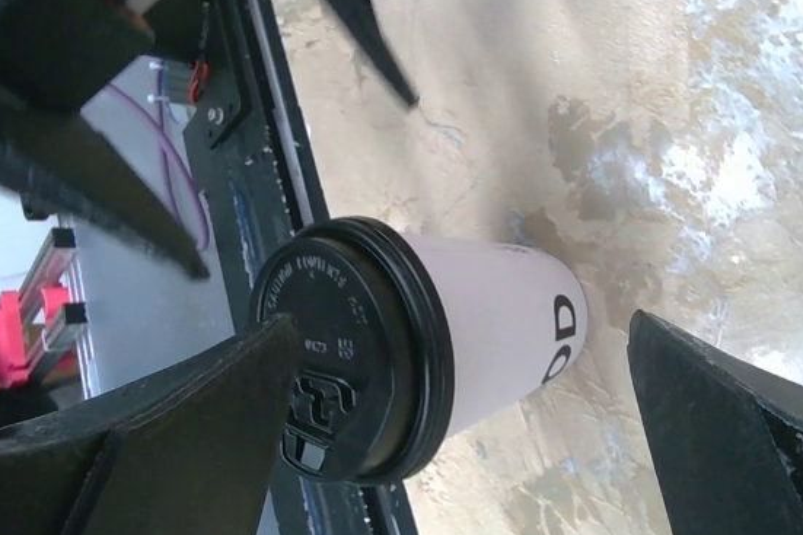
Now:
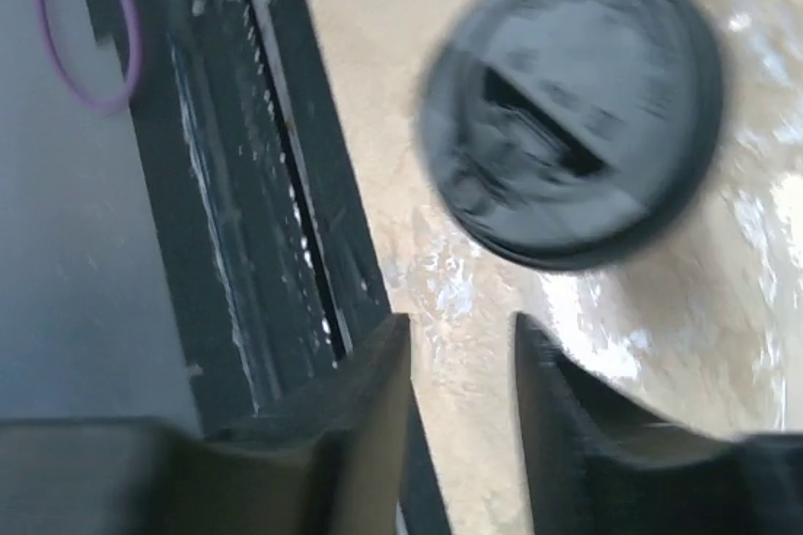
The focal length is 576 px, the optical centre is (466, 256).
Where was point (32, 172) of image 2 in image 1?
[171, 292]
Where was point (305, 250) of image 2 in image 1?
hidden
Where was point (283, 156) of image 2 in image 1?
hidden
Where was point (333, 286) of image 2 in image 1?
hidden
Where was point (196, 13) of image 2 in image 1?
[247, 163]
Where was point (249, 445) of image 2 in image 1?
on the gripper
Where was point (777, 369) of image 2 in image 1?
hidden
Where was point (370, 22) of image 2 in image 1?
[351, 166]
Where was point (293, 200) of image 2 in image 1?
hidden
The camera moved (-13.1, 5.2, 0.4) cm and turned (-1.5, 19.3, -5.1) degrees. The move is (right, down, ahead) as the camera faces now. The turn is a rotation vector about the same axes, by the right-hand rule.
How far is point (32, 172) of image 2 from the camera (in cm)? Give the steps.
Match in image 1: (171, 292)
Lens distortion: small
Without the rotation = (171, 292) rotated by (1.5, -19.3, 5.1) degrees = (-141, 241)
Disparity in x = -141 − 32 = -173 px
Pixels from centre = -141 − 466 = -607 px
Depth = (focal length × move right − pixels from centre × move ahead) / disparity = (576 × (-13.1) − (-607) × 0.4) / (-173) = (-7545.6 − (-242.8)) / (-173) = -7302.8 / (-173) = 42.2 cm
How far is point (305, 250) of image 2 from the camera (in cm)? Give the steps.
Match in image 1: hidden, so can't triangulate
Estimated depth ≈ 33.3 cm
